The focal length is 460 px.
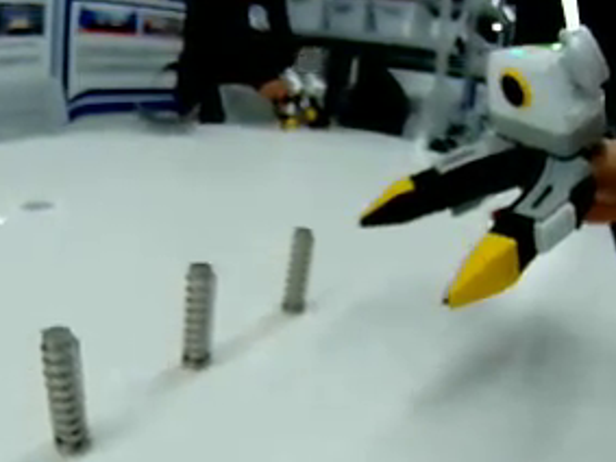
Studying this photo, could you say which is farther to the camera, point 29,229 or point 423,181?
point 29,229

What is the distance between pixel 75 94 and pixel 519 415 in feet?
7.903

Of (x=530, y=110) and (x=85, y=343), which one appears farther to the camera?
(x=530, y=110)

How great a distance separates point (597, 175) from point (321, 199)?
0.410 metres

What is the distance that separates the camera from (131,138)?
1.005 m

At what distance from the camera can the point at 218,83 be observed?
141.7 cm

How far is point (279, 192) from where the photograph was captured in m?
0.637

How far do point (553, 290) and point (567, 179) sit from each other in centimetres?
23.3

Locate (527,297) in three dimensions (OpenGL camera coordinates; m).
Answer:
(0.215, -0.058, -0.408)

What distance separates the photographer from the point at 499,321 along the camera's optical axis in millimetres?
349

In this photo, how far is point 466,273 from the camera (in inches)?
9.00

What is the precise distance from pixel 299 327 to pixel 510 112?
202mm

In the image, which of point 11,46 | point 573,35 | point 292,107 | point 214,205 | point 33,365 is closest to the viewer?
point 33,365

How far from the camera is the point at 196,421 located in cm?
19.6

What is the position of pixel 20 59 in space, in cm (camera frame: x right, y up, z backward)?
(-131.0, 86.2, -178.2)

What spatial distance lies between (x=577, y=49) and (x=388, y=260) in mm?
265

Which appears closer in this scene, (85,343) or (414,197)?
(85,343)

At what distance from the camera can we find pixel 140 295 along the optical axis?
0.302 m

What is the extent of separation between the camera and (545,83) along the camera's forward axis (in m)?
0.247

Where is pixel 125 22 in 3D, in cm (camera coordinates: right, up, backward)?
(-93.5, 116.4, -219.9)

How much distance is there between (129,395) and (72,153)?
0.717 m

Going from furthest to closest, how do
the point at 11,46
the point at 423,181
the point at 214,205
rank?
the point at 11,46 > the point at 214,205 > the point at 423,181

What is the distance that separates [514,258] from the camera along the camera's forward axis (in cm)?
23.1
